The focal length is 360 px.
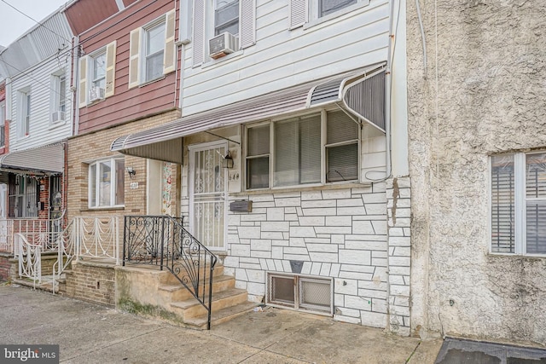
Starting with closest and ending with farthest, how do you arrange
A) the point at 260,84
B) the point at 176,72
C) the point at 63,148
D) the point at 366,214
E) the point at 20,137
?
the point at 366,214, the point at 260,84, the point at 176,72, the point at 63,148, the point at 20,137

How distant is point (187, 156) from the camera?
715cm

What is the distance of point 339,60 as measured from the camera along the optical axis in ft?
16.9

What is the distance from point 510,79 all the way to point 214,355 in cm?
444

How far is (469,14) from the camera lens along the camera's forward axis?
4.22 metres

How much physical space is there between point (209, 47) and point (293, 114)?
2.43 m

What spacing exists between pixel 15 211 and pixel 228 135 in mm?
9503

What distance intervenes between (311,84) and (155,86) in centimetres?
410

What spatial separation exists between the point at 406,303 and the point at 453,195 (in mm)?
1395

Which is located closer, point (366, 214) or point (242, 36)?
point (366, 214)

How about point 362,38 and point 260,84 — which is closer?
point 362,38

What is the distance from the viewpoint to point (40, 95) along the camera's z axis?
435 inches

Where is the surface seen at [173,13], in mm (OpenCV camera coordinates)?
(-2035, -3458, 7445)

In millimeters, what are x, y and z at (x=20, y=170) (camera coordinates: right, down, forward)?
(-6717, -295, 9656)

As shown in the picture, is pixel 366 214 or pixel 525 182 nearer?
pixel 525 182

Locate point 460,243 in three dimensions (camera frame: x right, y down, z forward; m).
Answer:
(2.14, 0.70, 4.16)

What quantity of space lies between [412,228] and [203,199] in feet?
12.9

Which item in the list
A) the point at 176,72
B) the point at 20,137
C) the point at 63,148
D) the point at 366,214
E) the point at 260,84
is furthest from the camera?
the point at 20,137

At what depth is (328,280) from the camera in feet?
16.8

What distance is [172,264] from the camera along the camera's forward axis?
5367mm

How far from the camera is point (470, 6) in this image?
422 cm

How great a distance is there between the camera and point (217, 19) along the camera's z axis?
6.99 m

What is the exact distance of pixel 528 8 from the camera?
3.92 meters
